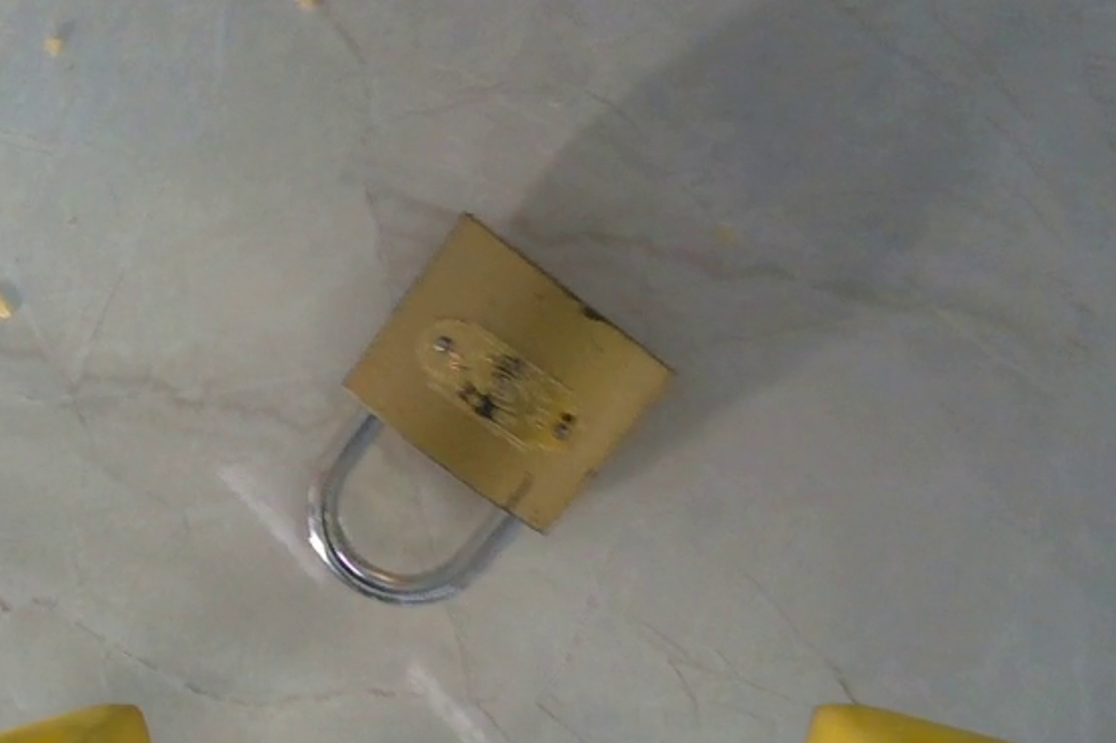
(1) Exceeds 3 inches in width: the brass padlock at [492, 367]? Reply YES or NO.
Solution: NO
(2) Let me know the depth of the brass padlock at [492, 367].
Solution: about 6 inches
